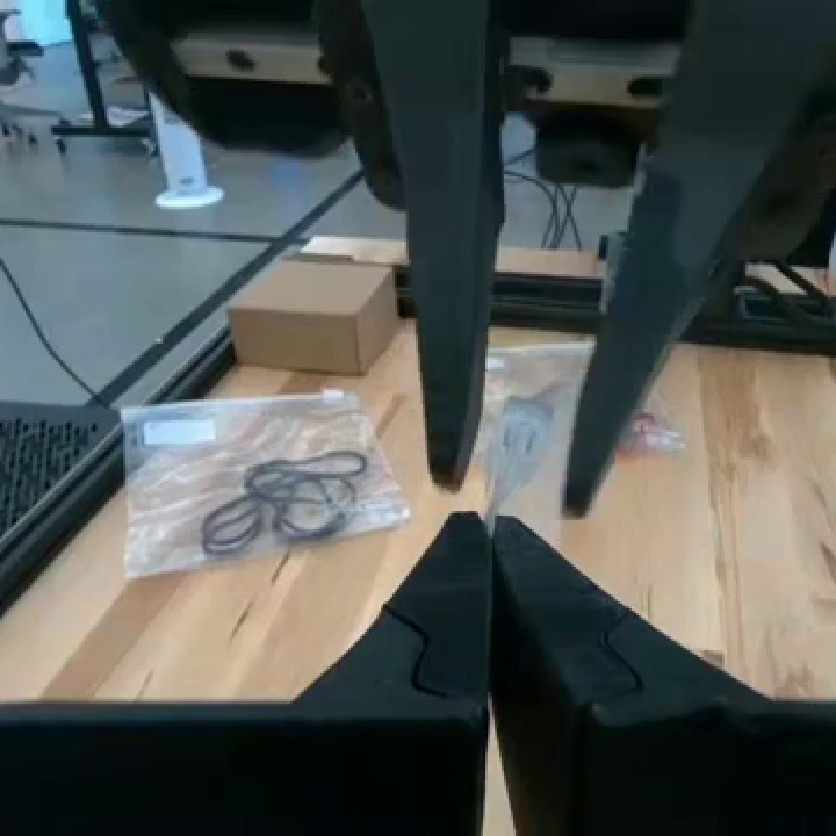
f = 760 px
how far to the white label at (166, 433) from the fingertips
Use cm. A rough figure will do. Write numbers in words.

forty-three centimetres

